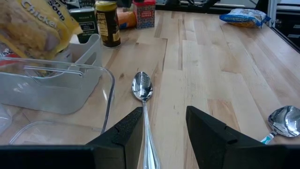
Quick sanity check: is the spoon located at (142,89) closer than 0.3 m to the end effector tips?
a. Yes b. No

a.

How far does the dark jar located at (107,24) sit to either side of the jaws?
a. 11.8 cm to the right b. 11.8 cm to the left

b.

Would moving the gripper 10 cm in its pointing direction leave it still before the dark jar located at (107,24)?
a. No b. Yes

b.

